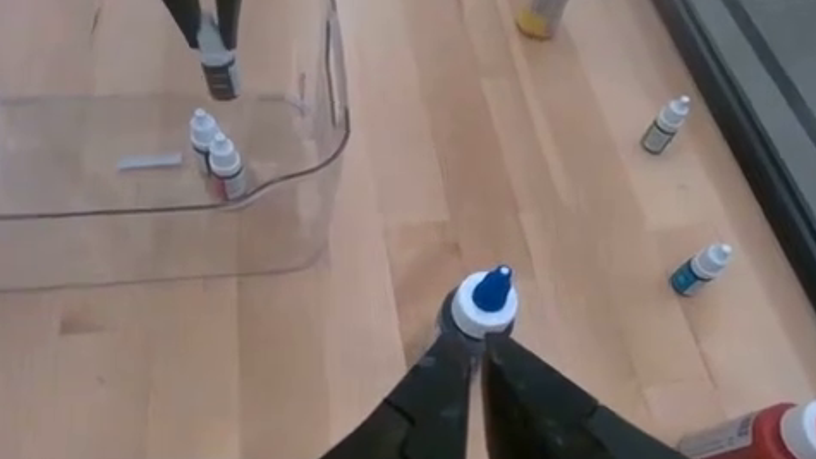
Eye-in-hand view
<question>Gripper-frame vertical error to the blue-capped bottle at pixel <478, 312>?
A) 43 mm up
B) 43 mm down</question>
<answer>B</answer>
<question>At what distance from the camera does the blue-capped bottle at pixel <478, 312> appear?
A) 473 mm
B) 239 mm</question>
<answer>B</answer>
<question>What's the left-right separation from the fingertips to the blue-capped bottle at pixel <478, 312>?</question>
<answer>13 mm to the right</answer>
